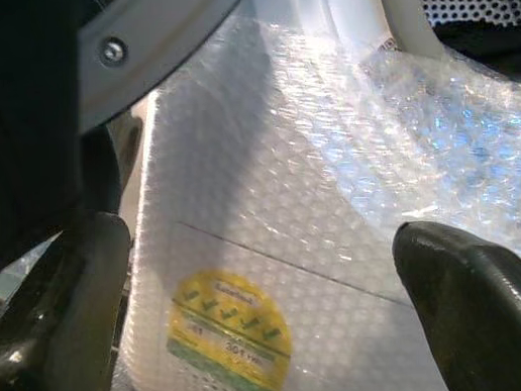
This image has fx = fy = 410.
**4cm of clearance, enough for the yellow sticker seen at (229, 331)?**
no

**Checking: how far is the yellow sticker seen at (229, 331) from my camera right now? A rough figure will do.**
~25cm

